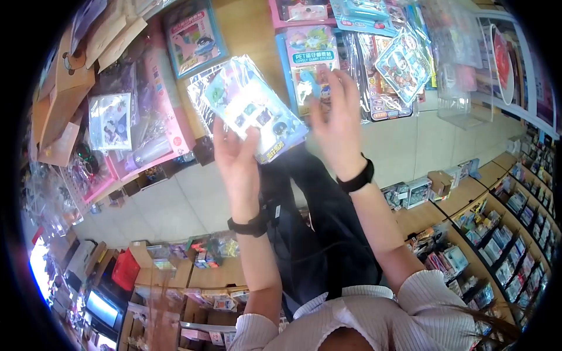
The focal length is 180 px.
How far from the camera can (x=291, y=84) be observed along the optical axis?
0.249 metres

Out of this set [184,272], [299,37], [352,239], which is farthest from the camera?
[184,272]

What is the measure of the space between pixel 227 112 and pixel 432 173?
1798 mm

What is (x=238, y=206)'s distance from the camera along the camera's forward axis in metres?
0.258

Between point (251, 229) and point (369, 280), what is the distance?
29.9 cm

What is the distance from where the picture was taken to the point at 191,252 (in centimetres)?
124.1

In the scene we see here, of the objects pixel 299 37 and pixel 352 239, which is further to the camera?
pixel 352 239

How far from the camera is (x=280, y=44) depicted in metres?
0.213

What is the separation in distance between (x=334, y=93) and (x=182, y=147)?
0.252 meters

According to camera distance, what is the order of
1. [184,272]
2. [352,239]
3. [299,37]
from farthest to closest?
[184,272] > [352,239] > [299,37]

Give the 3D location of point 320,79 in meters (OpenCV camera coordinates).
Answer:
(0.043, -0.158, 0.248)

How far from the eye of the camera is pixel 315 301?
343 mm

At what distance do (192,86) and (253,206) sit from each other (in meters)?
0.231

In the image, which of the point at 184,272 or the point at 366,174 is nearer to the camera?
the point at 366,174

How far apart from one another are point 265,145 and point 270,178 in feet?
1.208

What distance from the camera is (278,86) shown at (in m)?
0.284

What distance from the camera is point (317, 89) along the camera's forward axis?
0.254 m

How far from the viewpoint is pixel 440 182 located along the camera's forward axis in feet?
4.220

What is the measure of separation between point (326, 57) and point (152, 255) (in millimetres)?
1964

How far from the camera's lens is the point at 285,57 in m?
0.226

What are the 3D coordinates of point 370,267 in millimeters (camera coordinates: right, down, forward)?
(188, 211, 372)

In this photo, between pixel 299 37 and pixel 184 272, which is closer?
pixel 299 37

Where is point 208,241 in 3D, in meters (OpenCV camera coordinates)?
(-0.658, 0.475, 1.244)
